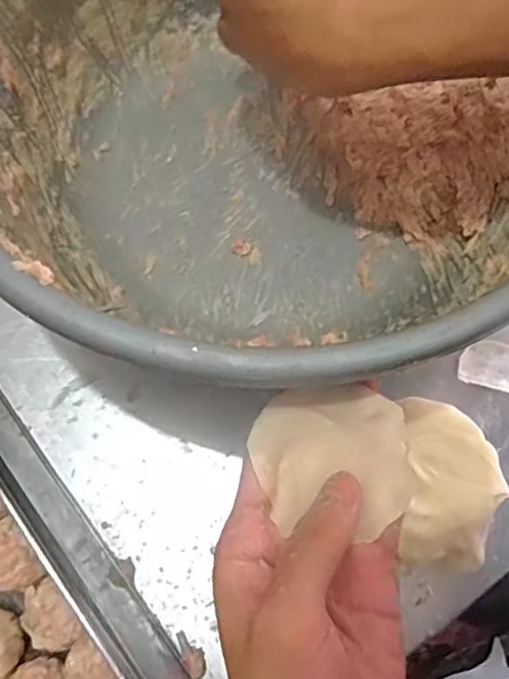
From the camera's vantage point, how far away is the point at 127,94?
1.567ft

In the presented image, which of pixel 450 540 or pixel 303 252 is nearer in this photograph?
pixel 450 540

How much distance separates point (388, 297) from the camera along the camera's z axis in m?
0.433

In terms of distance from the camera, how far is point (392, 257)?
17.41 inches

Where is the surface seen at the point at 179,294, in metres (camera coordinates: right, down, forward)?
(-0.052, -0.032, 0.436)

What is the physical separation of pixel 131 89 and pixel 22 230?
171 mm

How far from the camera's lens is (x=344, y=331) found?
1.382ft

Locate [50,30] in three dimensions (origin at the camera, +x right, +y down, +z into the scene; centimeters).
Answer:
(-13.6, -20.6, 41.5)

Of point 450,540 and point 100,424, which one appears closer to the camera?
point 450,540

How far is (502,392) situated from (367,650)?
0.234 metres

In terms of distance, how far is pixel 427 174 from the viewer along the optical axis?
0.412 metres

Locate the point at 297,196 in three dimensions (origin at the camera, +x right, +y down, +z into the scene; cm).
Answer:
(3.2, -10.7, 45.9)

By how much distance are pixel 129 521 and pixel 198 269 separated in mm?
175

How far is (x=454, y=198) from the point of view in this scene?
16.46 inches

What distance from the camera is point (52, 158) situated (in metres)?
0.434

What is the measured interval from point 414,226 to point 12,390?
0.977ft

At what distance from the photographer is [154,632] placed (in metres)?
0.374

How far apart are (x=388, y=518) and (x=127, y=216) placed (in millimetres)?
293

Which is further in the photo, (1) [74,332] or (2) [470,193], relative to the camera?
(2) [470,193]

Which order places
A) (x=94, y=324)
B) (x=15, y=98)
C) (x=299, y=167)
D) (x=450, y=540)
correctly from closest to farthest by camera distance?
(x=94, y=324) < (x=450, y=540) < (x=15, y=98) < (x=299, y=167)

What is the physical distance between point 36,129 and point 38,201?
5.4 centimetres

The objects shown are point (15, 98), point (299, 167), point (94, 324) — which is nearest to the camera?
point (94, 324)

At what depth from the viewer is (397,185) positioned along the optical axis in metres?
0.425
